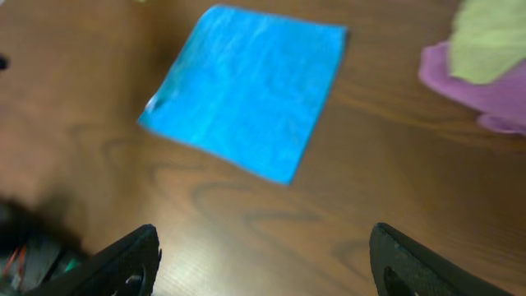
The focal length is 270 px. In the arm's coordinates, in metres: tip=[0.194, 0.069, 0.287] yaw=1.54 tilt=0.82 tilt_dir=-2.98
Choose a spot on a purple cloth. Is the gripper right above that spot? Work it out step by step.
Purple cloth: at (497, 99)
Where the gripper would land: (303, 250)
Gap right in the picture ≈ 0.267 m
Gap up in the picture ≈ 0.187 m
Picture right, in the arm's axes = (cos(yaw), sin(yaw)) = (cos(1.54), sin(1.54)) = (0.031, 1.000)
Picture up, in the arm's axes = (-sin(yaw), cos(yaw)) = (-1.000, 0.031)
Move = gap right × picture right + gap up × picture up = 0.267 × (0.031, 1.000) + 0.187 × (-1.000, 0.031) = (-0.179, 0.273) m
Target = tip + move = (0.194, 0.069) + (-0.179, 0.273) = (0.015, 0.342) m
Length of the move = √((-0.179)² + 0.273²) = 0.326 m
Lined up (within 0.02 m)? 0.326 ≥ 0.02, so no
